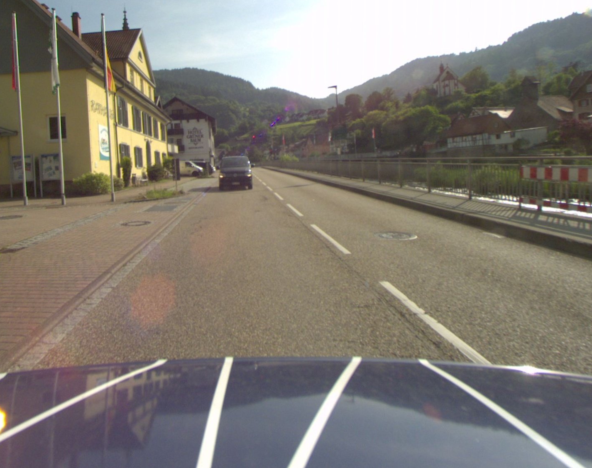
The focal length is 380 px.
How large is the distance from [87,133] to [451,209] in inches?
663

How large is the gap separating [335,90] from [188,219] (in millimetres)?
18264

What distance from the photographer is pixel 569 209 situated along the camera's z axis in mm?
8672

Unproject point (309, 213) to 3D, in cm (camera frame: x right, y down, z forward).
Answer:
(32, -66, 1199)

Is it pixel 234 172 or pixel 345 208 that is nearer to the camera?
pixel 345 208

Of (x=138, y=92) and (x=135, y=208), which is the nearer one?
(x=135, y=208)

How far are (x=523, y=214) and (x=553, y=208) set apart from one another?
77 centimetres

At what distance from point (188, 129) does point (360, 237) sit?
196 feet

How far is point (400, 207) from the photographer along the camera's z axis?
42.1ft

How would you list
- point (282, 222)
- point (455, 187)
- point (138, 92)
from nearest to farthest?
point (282, 222) → point (455, 187) → point (138, 92)

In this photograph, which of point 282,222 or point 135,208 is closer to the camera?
point 282,222

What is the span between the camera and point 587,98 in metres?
84.8

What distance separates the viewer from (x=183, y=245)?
7.72 meters

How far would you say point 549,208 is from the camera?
29.9 ft

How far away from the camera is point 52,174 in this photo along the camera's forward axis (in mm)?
16823

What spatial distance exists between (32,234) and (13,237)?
1.62ft

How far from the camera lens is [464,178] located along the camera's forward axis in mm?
12147

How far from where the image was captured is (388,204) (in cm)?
1382

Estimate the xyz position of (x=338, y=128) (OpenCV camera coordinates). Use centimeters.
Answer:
(276, -730, 2624)

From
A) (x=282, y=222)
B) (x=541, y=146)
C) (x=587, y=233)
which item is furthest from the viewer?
(x=541, y=146)

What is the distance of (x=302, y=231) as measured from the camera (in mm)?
9153

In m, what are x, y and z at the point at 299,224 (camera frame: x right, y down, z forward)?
(0.00, -0.27, 10.04)

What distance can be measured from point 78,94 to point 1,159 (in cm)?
536
